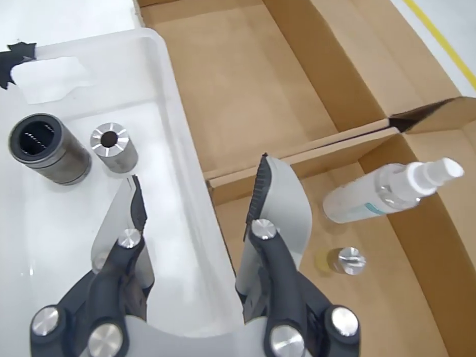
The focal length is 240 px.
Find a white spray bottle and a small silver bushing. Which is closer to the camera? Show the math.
White spray bottle: at (386, 194), depth ≈ 18.9 cm
Small silver bushing: at (112, 145), depth ≈ 25.4 cm
Compare the depths: 18.9 < 25.4
Answer: white spray bottle
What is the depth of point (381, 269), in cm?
26.2
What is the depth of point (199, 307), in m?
0.245
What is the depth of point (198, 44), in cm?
34.9
